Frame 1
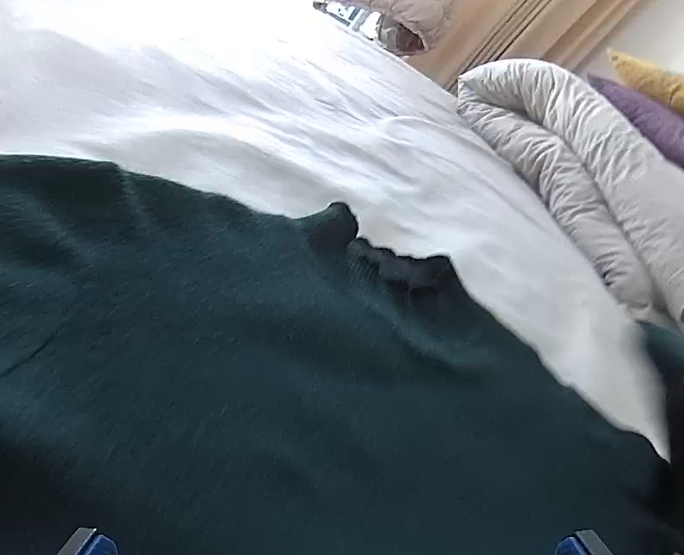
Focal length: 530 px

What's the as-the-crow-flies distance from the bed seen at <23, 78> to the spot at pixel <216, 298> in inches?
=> 8.5
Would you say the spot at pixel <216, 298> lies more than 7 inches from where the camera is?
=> yep
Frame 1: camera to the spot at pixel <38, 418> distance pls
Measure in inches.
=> 5.7
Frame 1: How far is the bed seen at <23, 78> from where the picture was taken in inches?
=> 11.6
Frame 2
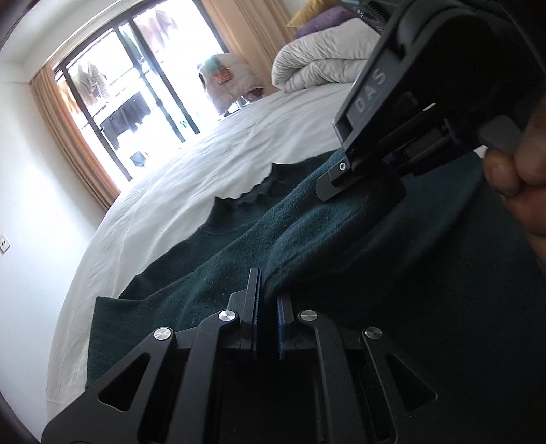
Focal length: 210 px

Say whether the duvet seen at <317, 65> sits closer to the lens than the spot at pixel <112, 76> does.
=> yep
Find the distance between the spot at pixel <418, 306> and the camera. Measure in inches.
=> 4.2
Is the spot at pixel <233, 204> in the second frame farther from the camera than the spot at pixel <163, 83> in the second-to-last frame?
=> nope
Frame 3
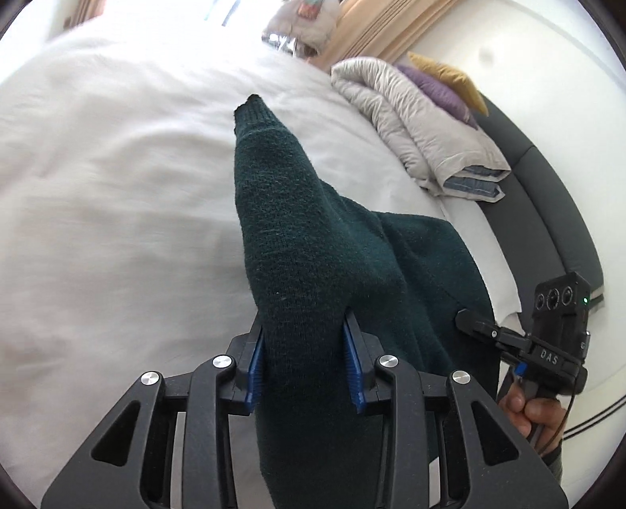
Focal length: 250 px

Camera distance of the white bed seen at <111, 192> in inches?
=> 7.1
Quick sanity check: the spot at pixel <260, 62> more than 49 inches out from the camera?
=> nope
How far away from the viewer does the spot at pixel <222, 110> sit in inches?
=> 14.6
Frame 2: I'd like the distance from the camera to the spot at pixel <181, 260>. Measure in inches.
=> 9.9
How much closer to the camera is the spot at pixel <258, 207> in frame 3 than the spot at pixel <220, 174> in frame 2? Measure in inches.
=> 13.7
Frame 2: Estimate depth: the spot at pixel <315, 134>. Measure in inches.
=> 15.8
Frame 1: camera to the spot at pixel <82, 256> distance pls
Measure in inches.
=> 8.4
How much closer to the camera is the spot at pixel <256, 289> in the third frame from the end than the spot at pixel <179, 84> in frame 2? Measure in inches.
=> 63.9
